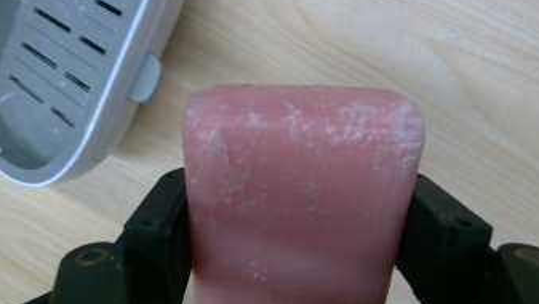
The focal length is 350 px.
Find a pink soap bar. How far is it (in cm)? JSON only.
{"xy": [304, 152], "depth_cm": 7.2}
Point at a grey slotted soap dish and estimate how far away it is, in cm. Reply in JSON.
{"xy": [69, 34], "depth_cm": 14.7}
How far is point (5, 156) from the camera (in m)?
0.146
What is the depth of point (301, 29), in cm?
16.6
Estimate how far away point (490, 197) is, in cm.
16.6
